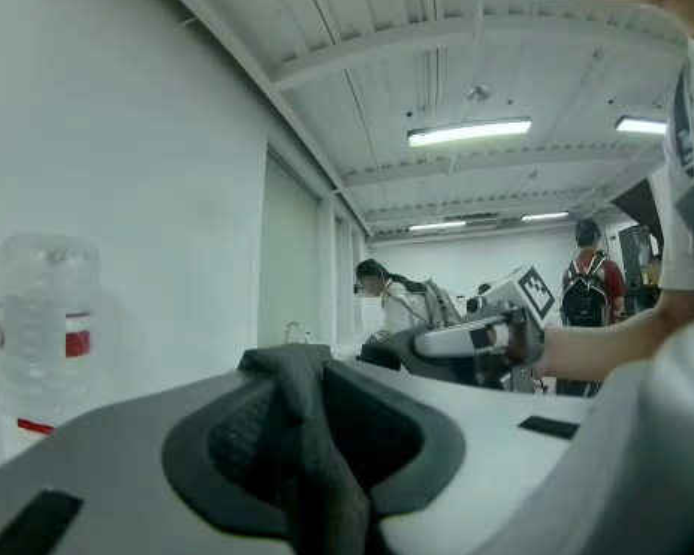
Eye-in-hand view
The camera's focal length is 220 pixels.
pixel (325, 213) vs pixel (495, 232) closest = Pixel (325, 213)
est. distance pixel (325, 213) to pixel (379, 160) = 1.0 metres
range pixel (495, 232) to pixel (136, 231) = 5.9 metres
closer to viewer pixel (136, 231) vs pixel (207, 60) = Pixel (136, 231)
pixel (379, 160) camera distance = 2.7 metres
distance pixel (177, 130) to pixel (207, 60) = 0.6 metres
